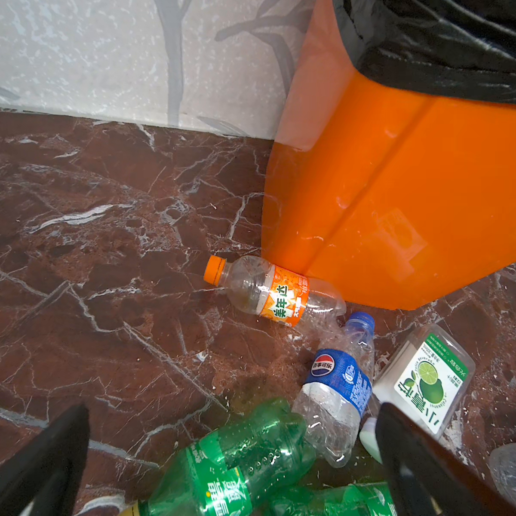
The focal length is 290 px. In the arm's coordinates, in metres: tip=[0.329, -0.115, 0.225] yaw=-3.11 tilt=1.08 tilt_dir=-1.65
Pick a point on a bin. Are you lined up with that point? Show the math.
Bin: pixel (446, 201)
Spot straight below the gripper: (188, 451)
Error right in the image ≈ 0.176 m
Error up in the image ≈ 0.147 m
Image right, in the arm's axes = (cos(yaw), sin(yaw)) = (cos(-3.11), sin(-3.11)) = (-1.000, -0.032)
Image up, in the arm's axes = (-sin(yaw), cos(yaw)) = (0.032, -1.000)
Move = error right · image right + error up · image up = 0.176 · (-1.000, -0.032) + 0.147 · (0.032, -1.000) = (-0.171, -0.153) m
New position = tip + move = (0.329, -0.115) + (-0.171, -0.153) = (0.158, -0.268) m
Length of the move = √((-0.171)² + (-0.153)²) = 0.229 m
Lined up (within 0.02 m)? 0.229 ≥ 0.02, so no
